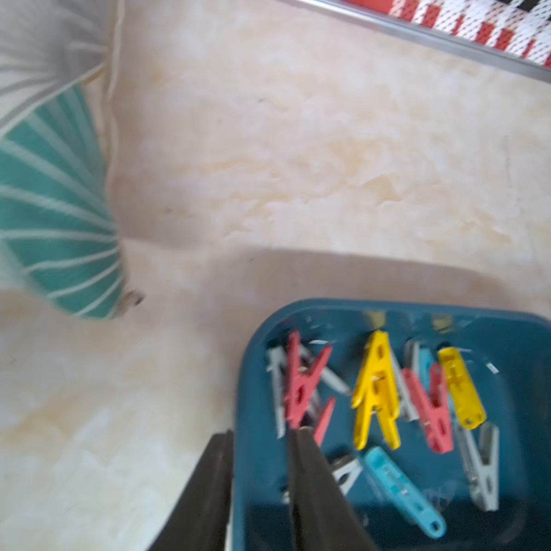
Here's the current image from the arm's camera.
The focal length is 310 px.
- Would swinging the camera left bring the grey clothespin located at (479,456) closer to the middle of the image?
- no
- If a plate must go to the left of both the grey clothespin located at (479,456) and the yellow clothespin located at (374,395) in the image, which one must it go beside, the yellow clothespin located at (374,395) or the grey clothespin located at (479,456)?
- the yellow clothespin
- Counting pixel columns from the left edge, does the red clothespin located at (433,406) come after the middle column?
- yes
